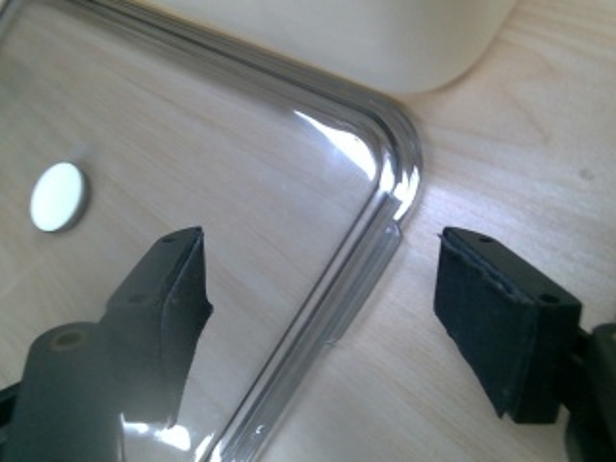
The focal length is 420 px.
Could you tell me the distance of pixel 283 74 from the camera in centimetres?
16.5

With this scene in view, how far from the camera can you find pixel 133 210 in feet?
0.597

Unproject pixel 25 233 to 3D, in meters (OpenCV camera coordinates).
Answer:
(-0.147, 0.002, 0.208)

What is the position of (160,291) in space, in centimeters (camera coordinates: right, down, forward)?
(-2.6, 1.1, 7.1)

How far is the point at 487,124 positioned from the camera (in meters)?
0.133

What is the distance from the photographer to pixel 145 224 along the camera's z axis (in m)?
0.178

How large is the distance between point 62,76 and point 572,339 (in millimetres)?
261

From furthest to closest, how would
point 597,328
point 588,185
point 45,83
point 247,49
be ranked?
1. point 45,83
2. point 247,49
3. point 588,185
4. point 597,328

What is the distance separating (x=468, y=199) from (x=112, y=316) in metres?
0.106

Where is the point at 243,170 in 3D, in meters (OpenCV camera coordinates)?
(-0.026, -0.024, 0.164)

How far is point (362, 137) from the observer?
0.482 ft

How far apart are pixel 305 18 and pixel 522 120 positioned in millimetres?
72

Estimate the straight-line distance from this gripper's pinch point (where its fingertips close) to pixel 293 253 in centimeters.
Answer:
3.6

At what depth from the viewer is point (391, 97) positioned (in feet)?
0.478

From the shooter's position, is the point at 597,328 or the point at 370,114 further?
the point at 370,114

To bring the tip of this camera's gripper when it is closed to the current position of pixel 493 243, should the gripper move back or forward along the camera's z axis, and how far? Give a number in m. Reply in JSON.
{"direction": "back", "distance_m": 0.024}

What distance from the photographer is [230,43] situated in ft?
0.591

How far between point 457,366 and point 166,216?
0.123m

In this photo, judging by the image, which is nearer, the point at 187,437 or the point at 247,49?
the point at 187,437

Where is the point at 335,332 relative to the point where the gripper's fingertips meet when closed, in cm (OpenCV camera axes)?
(0.6, 2.6, 2.2)

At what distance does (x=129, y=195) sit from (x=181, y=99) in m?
0.050

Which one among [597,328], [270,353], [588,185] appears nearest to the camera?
[597,328]

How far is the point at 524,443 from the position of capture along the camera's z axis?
112 mm

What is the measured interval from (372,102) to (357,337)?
3.15 inches

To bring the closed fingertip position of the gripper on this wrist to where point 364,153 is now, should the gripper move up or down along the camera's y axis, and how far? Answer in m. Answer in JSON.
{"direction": "up", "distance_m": 0.033}

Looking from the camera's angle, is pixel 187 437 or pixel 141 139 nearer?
pixel 187 437

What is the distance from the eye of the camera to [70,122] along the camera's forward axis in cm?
21.4
